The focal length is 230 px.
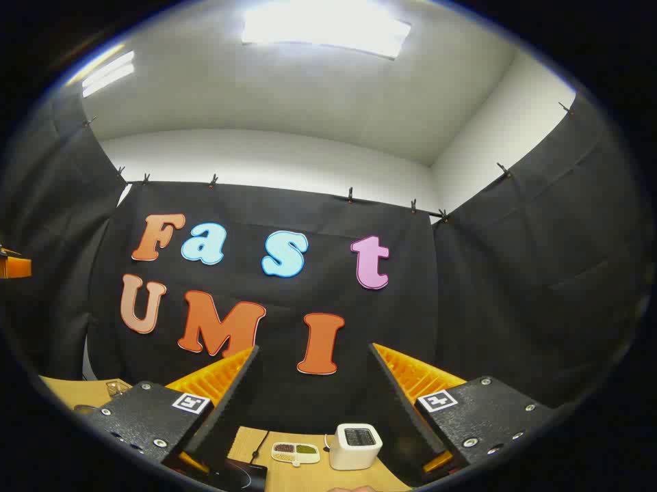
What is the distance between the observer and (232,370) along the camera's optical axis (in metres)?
0.099

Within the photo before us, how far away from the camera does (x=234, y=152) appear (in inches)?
80.87

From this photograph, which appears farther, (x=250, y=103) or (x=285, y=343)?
(x=250, y=103)

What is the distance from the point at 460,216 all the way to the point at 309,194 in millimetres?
796

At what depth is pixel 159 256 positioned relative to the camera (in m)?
0.770

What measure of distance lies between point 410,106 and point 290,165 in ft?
5.061

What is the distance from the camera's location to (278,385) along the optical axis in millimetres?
656

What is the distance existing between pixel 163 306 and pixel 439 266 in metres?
1.294

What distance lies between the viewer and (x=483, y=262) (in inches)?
29.95

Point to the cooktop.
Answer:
(243, 475)

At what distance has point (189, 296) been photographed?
72.9 centimetres

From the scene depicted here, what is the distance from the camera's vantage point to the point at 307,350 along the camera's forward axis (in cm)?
73.5

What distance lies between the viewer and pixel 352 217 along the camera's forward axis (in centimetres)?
104.9

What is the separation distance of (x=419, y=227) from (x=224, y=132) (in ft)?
8.287

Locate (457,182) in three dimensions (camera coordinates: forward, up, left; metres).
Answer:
(2.018, 0.801, -1.431)

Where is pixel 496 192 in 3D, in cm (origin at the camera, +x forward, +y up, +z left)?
(76.8, 28.7, -79.0)

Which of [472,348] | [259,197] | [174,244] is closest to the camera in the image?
[472,348]

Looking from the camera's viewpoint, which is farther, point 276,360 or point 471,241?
point 471,241
